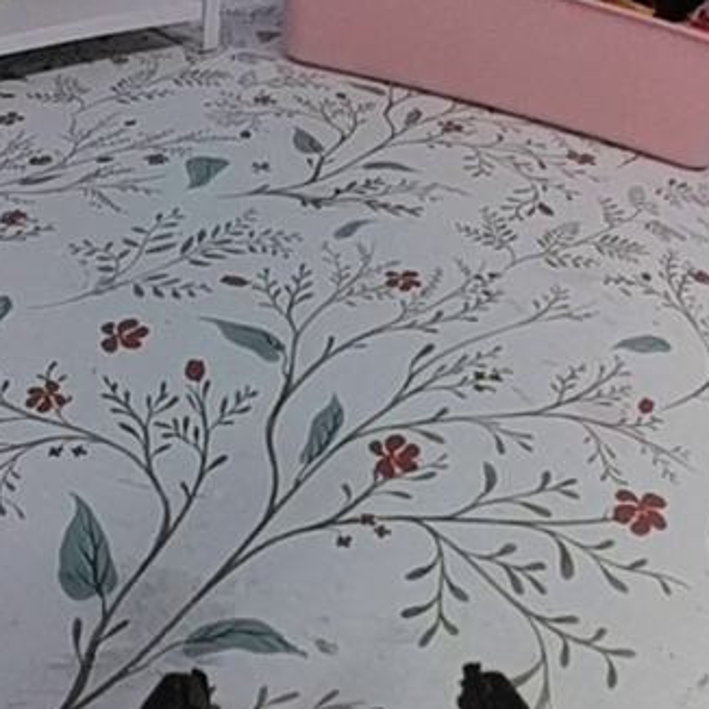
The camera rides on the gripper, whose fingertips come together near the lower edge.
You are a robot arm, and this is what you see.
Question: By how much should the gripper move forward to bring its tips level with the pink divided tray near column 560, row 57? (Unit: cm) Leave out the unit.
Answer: 36.1

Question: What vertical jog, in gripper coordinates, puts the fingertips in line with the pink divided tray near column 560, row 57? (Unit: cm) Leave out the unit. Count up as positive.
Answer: 5.8

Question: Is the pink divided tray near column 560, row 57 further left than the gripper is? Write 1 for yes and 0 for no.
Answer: 0

